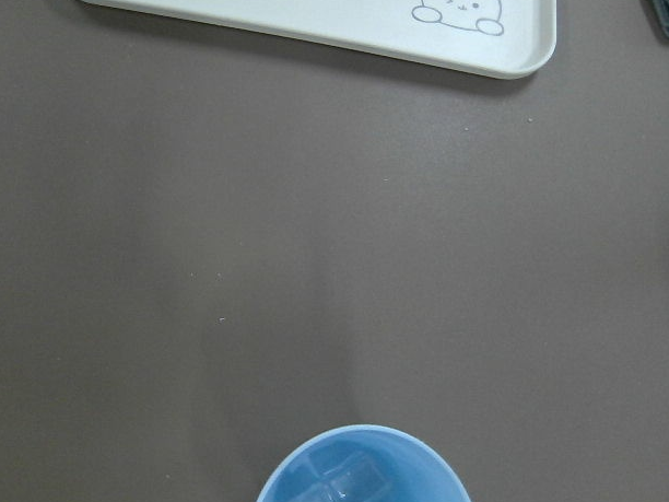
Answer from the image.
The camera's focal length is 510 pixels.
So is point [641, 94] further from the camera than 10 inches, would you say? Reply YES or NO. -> YES
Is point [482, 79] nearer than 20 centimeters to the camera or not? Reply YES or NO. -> NO
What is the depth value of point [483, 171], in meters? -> 0.297 meters
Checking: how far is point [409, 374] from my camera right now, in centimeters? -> 25.9 centimeters
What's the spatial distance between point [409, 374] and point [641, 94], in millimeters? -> 238 millimeters
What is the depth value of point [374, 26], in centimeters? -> 31.2 centimeters
